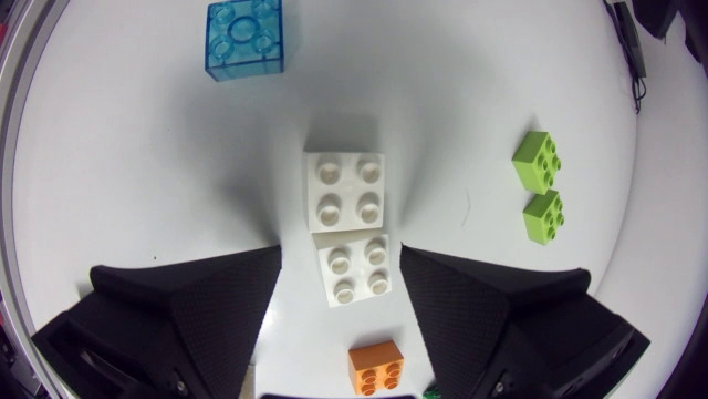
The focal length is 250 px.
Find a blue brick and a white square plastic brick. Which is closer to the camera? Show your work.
Blue brick: pixel (245, 21), depth ~ 7.6 cm
White square plastic brick: pixel (345, 173), depth ~ 9.6 cm
Comparison: 7.6 < 9.6
Answer: blue brick
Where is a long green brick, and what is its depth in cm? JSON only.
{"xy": [537, 161], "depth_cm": 12.6}
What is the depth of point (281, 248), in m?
0.113
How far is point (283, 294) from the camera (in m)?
0.120
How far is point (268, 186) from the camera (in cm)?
10.9
